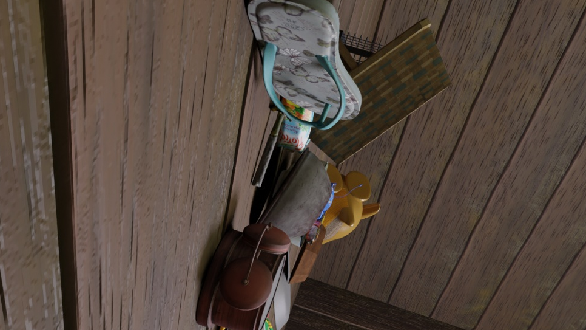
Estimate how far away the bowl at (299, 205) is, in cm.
95.2
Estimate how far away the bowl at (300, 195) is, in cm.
81.3
